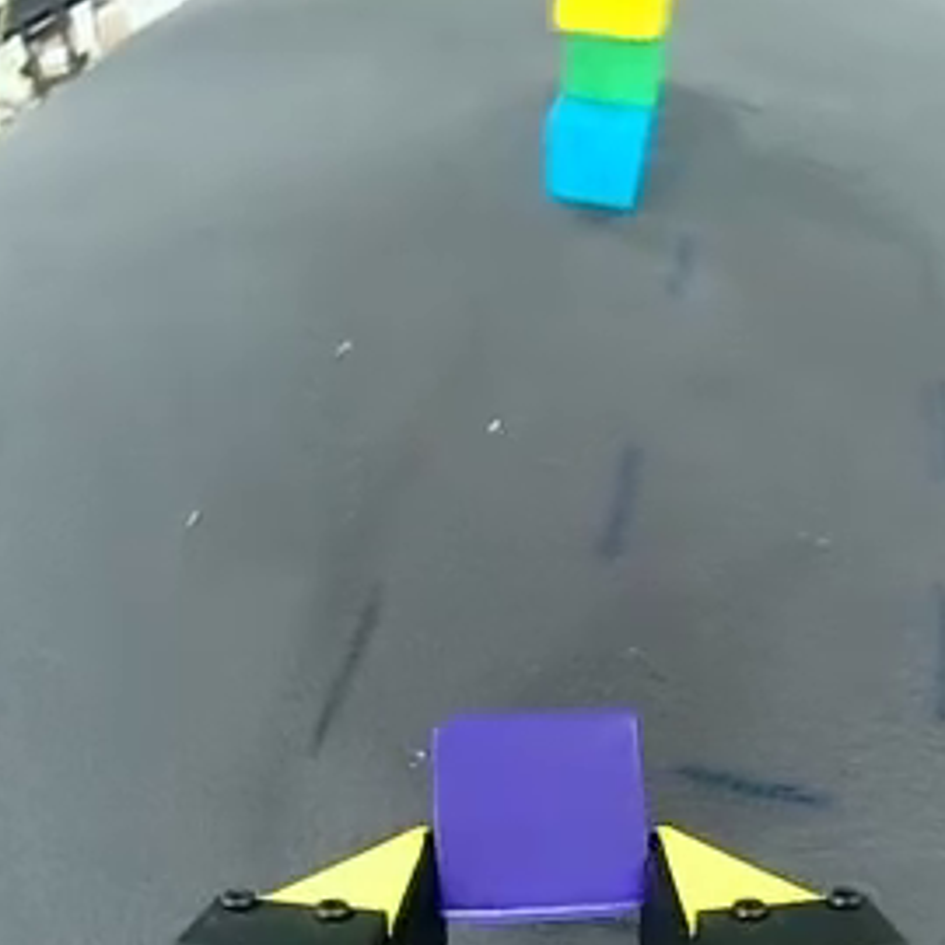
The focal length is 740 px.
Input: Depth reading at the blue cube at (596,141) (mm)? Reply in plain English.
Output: The camera is 207 mm from the blue cube at (596,141).
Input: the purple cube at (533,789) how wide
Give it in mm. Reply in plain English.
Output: Around 29 mm across.
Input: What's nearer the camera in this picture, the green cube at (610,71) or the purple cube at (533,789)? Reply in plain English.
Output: Pretty sure it's the purple cube.
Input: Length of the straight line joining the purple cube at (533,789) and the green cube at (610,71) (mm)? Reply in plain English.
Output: Approximately 204 mm.
